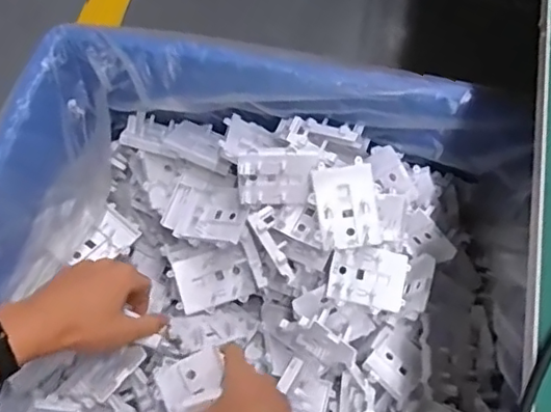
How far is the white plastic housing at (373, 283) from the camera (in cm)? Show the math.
Endpoints: (329, 269), (406, 283)
Actual size ≈ 8.0 cm
Apparent size = sqrt((406 - 329)^2 + (283 - 269)^2) = 78 px
Focal length ≈ 600 px
Depth = focal length * actual size / apparent size = 600 * 8.0 / 78 = 61.5 cm
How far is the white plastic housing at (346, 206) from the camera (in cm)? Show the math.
Endpoints: (341, 166), (354, 248)
Actual size ≈ 8.3 cm
Apparent size = sqrt((354 - 341)^2 + (248 - 166)^2) = 83 px
Depth = focal length * actual size / apparent size = 600 * 8.3 / 83 = 60.0 cm
